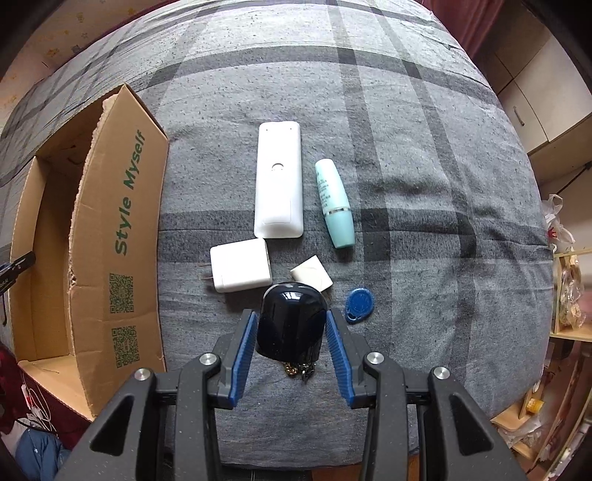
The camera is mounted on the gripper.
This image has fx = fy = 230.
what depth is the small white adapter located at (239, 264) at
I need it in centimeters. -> 19.0 cm
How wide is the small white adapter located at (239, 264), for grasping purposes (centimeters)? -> 5.1 cm
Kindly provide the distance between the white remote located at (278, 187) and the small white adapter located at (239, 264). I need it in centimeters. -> 7.9 cm
